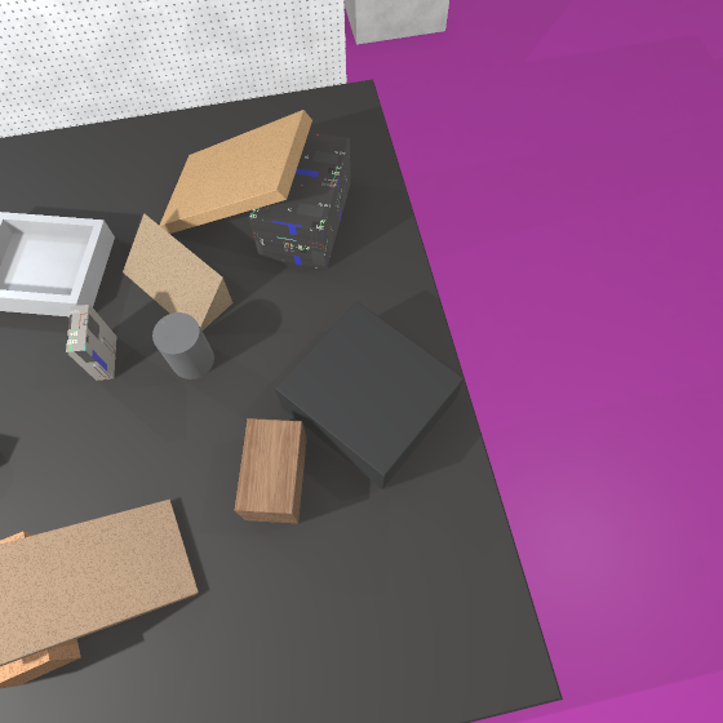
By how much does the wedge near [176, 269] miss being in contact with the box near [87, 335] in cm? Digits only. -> 5
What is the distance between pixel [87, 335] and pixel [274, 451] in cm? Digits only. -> 20
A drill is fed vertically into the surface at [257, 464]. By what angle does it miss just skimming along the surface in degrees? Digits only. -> 90
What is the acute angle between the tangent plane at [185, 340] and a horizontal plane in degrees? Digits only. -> 1
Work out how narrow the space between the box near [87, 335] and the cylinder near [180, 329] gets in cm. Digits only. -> 6
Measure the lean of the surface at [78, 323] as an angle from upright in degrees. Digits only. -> 90
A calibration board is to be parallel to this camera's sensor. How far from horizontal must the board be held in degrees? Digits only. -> 24
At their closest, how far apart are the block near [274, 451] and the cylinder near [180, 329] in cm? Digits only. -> 9
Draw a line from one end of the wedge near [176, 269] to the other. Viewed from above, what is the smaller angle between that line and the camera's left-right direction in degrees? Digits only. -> 41
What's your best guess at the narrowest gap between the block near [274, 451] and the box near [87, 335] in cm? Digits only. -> 16
